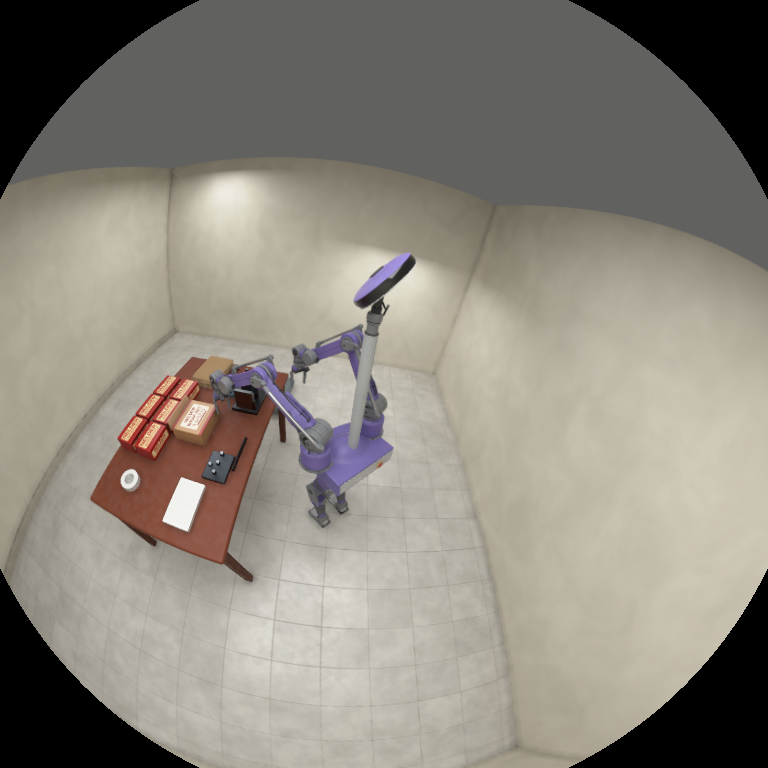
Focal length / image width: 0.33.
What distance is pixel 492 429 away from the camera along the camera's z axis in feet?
6.904

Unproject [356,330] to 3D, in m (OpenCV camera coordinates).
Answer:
(-0.130, -0.254, 1.195)

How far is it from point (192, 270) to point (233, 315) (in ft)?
3.079

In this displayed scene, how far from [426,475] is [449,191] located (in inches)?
121.14

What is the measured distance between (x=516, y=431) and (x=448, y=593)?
4.401 feet

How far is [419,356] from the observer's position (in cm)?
360.9

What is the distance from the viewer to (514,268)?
202.2 cm

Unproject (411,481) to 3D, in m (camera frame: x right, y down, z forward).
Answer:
(0.249, 0.882, 2.201)

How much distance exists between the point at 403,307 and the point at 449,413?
4.757 ft

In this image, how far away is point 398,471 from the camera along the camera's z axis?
2.264m

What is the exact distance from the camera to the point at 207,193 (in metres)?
2.027

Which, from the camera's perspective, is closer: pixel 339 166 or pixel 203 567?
pixel 203 567

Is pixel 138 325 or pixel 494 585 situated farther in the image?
pixel 138 325

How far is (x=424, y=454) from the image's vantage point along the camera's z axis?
2502 millimetres

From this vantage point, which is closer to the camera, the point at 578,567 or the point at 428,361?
the point at 578,567

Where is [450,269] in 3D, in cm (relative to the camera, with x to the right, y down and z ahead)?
(81.8, -140.8, 287.3)

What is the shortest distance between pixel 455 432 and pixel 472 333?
114.5 cm

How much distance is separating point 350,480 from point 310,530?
0.900 meters

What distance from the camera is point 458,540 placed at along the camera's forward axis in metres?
1.785

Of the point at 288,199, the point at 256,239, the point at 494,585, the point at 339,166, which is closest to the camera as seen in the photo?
the point at 494,585

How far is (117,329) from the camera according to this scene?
1.825 meters

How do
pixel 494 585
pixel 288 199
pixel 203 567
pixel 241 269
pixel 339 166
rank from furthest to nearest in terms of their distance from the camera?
pixel 241 269 → pixel 288 199 → pixel 339 166 → pixel 494 585 → pixel 203 567

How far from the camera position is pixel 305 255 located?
270.3 cm
